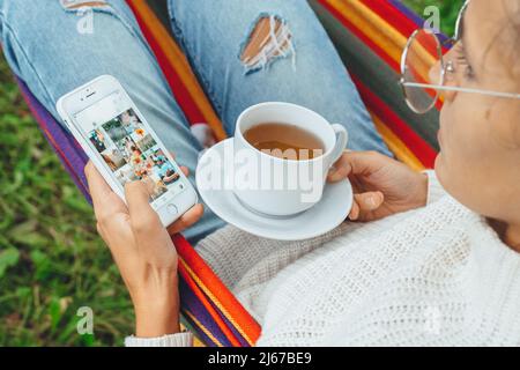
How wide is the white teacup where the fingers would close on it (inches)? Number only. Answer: 3.5
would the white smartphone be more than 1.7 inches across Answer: Yes
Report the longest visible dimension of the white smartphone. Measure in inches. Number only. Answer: 5.3
